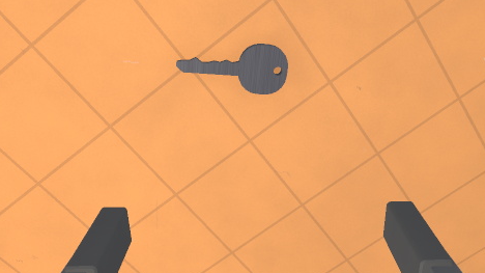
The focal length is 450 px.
Q1. how far in front of the tool tip is the point at (175, 194), along the approach
[metres]
A1. approx. 0.095 meters

Q2. How far forward, along the gripper's axis, is the key from the tips of the jaws? [metres]
A2. approx. 0.094 meters

Q3. Could you estimate how far the point at (414, 126) is from the fingertips of the gripper? [metres]
A3. approx. 0.136 meters

